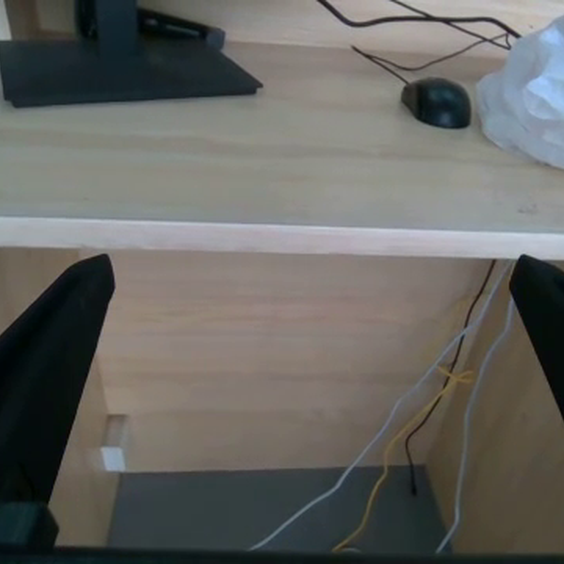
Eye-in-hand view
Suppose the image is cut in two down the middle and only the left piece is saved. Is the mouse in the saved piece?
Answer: no
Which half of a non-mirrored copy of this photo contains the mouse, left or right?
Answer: right
